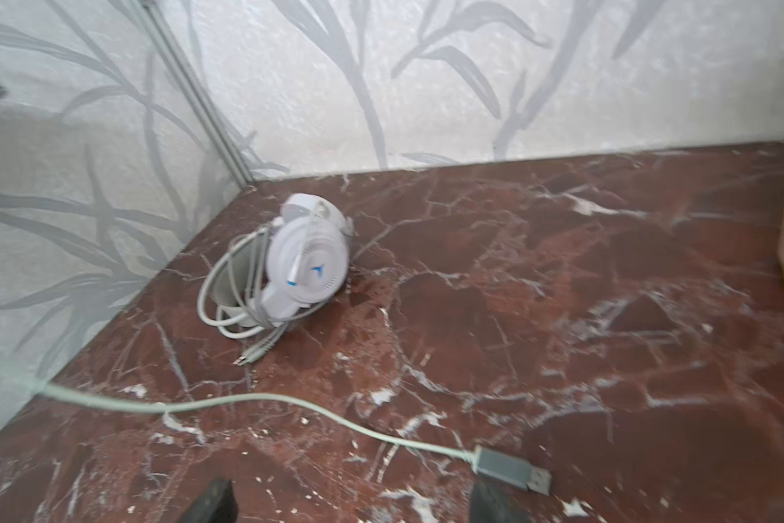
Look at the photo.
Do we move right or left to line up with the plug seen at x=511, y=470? right
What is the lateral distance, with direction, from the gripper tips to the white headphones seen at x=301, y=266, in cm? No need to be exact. left: 4cm
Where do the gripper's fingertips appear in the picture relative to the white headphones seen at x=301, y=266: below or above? below
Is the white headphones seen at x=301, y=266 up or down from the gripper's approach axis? down
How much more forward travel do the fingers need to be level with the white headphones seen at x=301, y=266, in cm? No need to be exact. 29cm
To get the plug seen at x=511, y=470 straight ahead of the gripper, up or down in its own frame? down
